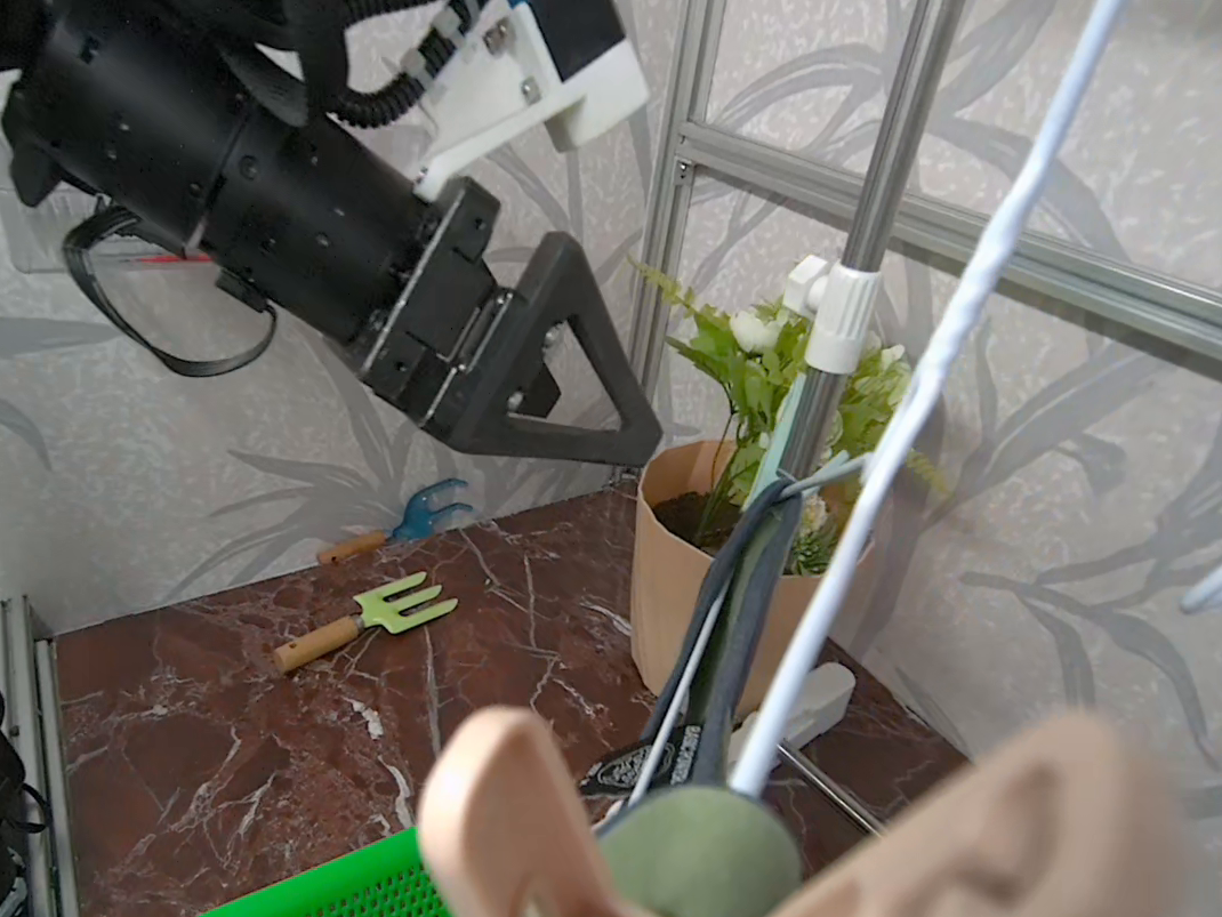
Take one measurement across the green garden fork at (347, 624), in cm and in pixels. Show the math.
Physical size ≈ 18.1 cm
Opposite edges: (273, 652), (441, 590)
Apparent size = √((441 − 273)² + (652 − 590)²) = 179 px
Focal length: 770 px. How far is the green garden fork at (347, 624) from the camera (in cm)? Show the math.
Distance from the camera = focal length × physical size ÷ apparent size = 770 × 18.1 ÷ 179 = 77.9 cm
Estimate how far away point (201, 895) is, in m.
0.55
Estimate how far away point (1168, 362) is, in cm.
53.0
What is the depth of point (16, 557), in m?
0.74
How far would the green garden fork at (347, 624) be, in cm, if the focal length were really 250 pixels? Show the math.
Distance from the camera = focal length × physical size ÷ apparent size = 250 × 18.1 ÷ 179 = 25.3 cm
